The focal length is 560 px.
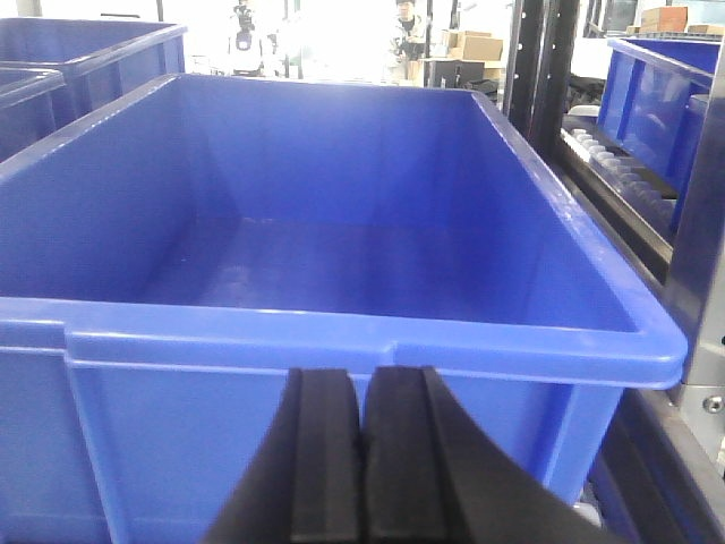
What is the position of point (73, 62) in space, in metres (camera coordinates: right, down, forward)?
(-0.335, -0.221, 0.660)

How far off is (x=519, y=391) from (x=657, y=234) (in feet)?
1.757

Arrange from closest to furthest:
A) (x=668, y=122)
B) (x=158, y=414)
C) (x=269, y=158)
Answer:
1. (x=158, y=414)
2. (x=269, y=158)
3. (x=668, y=122)

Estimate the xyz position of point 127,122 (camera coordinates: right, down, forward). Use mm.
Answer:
(-201, -112, 487)

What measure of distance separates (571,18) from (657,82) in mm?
177

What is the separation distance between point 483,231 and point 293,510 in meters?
0.458

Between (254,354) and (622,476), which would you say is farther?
(622,476)

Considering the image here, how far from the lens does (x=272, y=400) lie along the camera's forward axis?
233mm

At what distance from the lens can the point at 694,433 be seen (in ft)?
1.351

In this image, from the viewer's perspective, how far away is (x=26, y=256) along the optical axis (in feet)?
1.133

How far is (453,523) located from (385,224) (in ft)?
2.017

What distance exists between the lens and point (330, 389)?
0.101 metres

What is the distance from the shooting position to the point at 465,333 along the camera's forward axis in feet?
0.714

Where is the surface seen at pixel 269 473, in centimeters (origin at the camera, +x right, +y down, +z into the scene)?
(-1.3, 3.2, 8.2)

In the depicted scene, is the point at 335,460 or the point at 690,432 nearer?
the point at 335,460

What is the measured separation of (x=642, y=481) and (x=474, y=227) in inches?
9.95

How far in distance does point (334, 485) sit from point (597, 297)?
22.5 cm

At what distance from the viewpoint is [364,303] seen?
531 mm

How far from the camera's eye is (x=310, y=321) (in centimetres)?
22.2

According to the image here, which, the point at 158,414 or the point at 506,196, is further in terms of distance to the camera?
the point at 506,196

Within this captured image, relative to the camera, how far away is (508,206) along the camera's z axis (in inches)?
17.25

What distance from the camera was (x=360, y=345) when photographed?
8.36 inches

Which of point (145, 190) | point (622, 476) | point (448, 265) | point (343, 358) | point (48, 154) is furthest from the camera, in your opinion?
point (448, 265)
